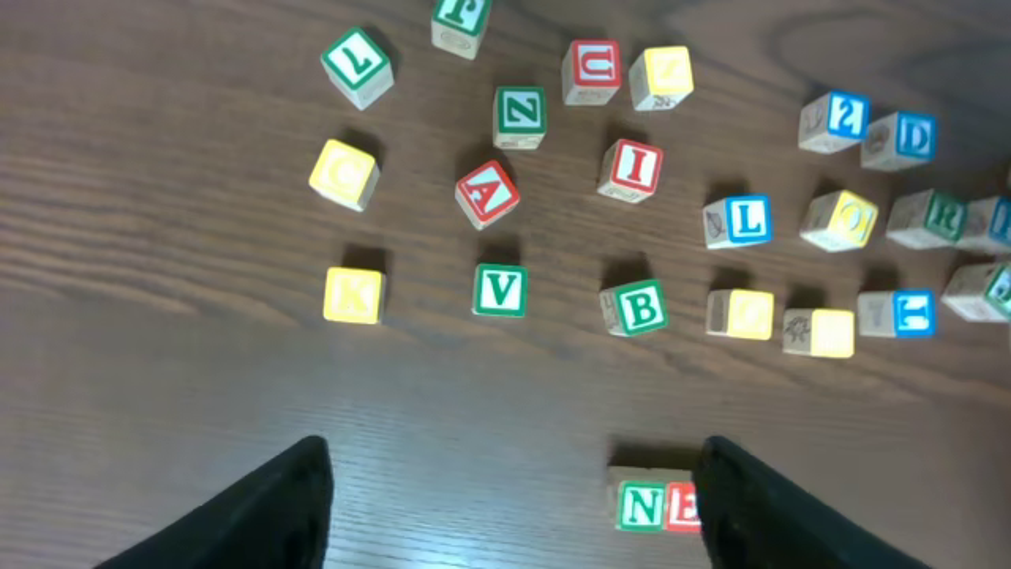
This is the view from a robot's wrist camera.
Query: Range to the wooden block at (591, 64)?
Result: Approximately 12.6 inches.
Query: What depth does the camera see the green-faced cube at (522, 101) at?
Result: The depth is 12.4 inches.
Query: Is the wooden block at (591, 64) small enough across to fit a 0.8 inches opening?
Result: no
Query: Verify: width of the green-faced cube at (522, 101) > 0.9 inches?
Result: yes
